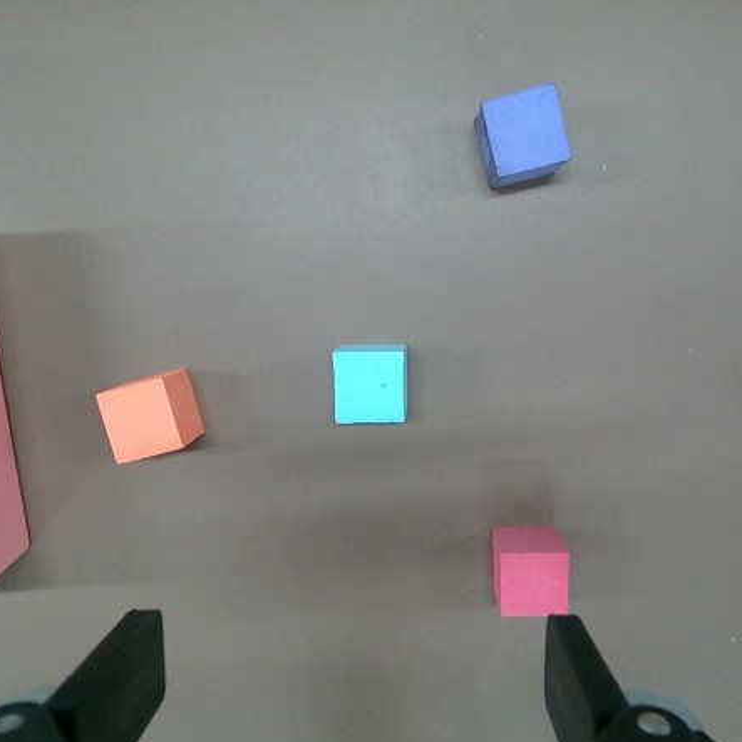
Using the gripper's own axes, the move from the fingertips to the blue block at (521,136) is eleven centimetres to the right, twenty-two centimetres up and thirty-six centimetres forward.
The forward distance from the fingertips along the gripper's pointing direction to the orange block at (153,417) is thirty-seven centimetres.
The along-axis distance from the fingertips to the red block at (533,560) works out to thirty-eight centimetres.
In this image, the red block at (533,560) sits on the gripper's right.
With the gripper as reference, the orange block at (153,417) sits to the left.
